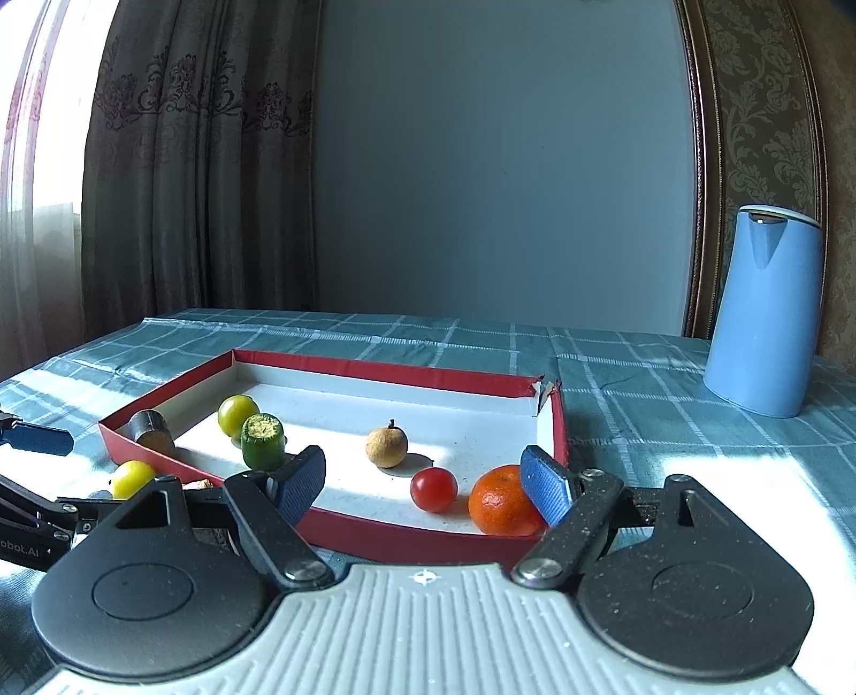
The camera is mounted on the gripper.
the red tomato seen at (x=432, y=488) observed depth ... 0.219 m
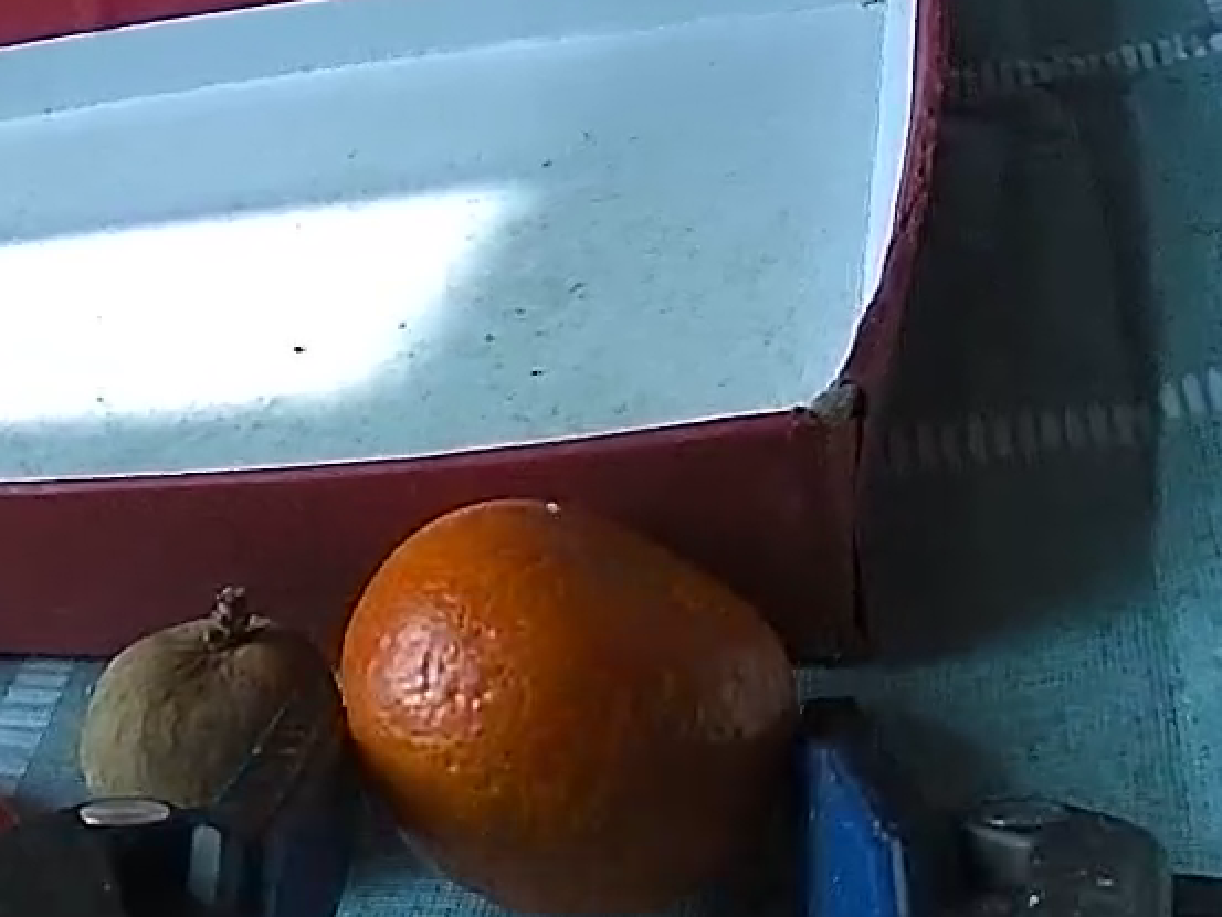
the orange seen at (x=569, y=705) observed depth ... 0.123 m
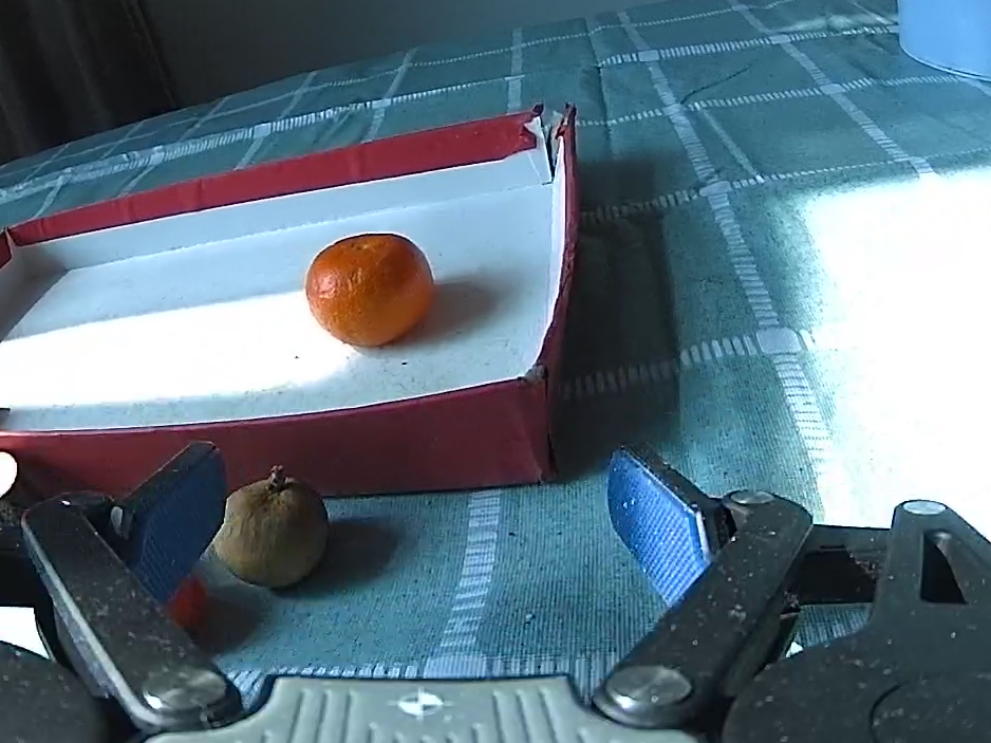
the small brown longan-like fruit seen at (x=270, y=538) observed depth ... 0.186 m
